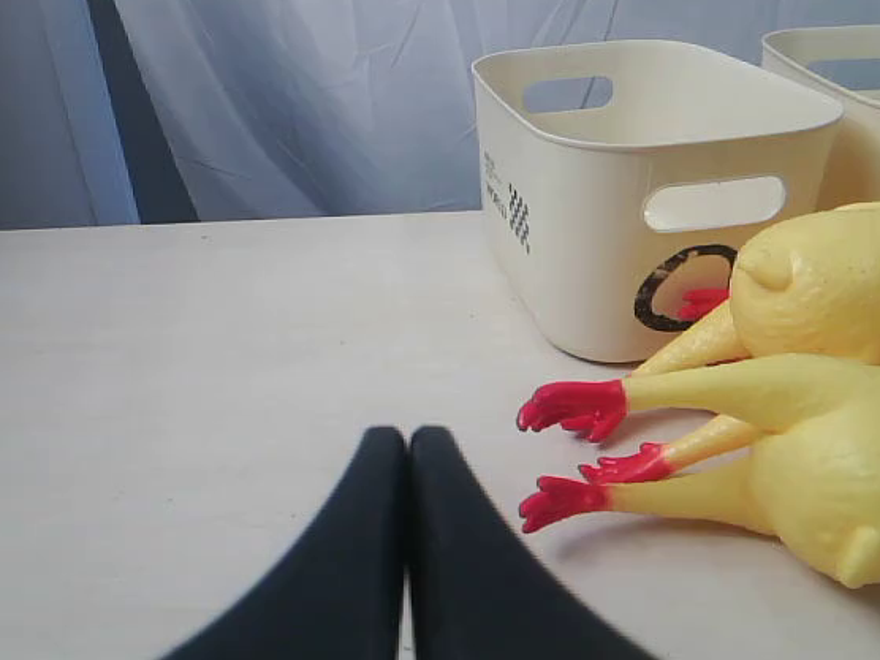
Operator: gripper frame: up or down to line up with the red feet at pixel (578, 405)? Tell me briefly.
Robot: Shift down.
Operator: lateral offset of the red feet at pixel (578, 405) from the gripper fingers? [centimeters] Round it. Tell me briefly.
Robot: About 7 cm right, I think.
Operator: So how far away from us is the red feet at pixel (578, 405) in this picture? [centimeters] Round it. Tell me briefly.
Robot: 32 cm.
